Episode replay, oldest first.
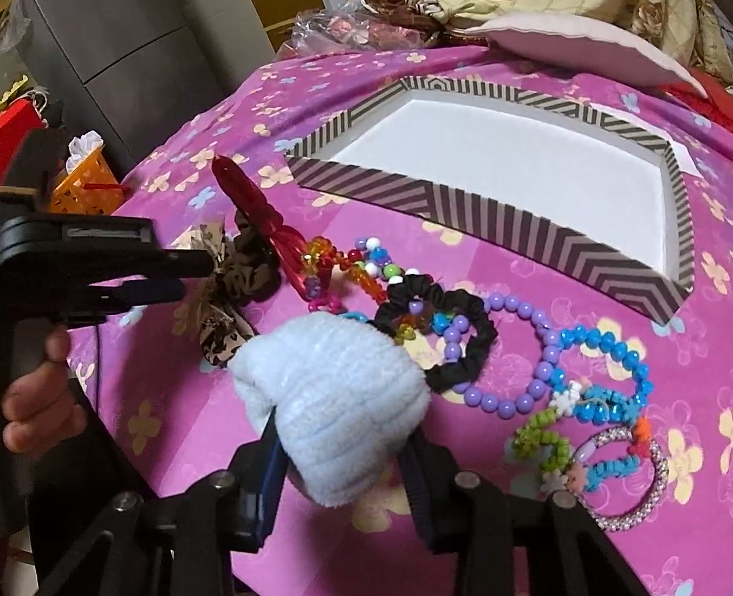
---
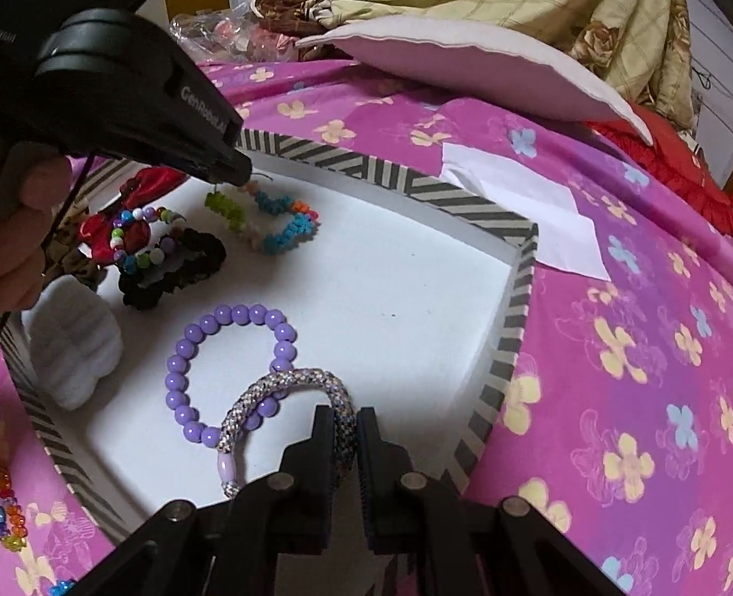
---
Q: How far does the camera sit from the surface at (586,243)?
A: The depth is 8.3 inches.
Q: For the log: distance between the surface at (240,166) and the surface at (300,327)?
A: 3.8 inches
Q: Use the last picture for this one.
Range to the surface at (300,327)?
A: Approximately 6.2 inches.
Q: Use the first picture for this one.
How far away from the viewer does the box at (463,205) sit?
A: Its depth is about 7.8 inches.
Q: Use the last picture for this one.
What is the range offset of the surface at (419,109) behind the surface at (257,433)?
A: 8.6 inches farther.
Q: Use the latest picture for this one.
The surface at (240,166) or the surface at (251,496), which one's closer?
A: The surface at (251,496) is in front.
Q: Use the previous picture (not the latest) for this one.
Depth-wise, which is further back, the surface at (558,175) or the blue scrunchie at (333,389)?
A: The surface at (558,175), by depth.
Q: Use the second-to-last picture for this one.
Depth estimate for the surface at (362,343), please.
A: It's 4.1 inches away.
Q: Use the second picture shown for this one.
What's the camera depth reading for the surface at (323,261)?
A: Roughly 7.2 inches.
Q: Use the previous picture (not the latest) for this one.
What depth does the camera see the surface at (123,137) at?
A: 35.3 inches from the camera.
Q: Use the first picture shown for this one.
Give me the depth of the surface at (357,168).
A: About 9.0 inches.
